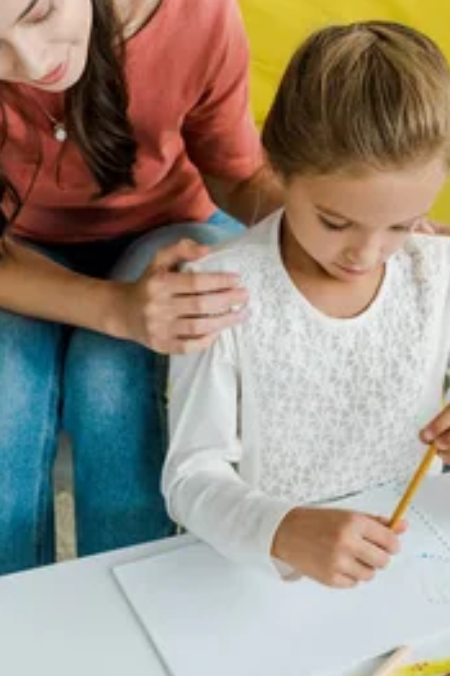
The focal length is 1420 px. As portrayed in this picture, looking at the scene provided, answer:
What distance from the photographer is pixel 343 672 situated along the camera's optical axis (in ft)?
3.16

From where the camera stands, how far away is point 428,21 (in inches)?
70.1

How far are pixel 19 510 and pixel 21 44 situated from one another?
43 cm

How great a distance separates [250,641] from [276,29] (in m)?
1.04

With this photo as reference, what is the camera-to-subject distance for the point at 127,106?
1.31 meters

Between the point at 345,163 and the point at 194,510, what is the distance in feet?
0.92

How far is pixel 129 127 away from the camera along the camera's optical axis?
1.31 m

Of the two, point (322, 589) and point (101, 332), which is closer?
point (322, 589)

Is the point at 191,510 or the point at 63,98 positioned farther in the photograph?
the point at 63,98

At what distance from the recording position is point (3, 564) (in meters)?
1.27

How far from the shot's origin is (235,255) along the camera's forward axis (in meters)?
1.13

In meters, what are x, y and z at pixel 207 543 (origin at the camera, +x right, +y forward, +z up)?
(-0.01, 1.07, -0.15)

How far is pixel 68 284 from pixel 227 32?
0.92ft

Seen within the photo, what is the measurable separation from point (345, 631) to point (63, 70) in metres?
0.48

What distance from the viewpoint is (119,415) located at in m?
1.27

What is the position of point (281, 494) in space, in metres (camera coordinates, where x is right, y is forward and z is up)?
(0.05, 1.19, -0.13)

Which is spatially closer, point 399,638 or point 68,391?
point 399,638

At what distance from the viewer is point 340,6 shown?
1803 millimetres

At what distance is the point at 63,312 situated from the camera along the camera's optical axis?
4.18 ft

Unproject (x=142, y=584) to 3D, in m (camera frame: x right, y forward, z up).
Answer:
(-0.06, 1.03, -0.18)

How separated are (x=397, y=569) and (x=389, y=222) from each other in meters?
0.25
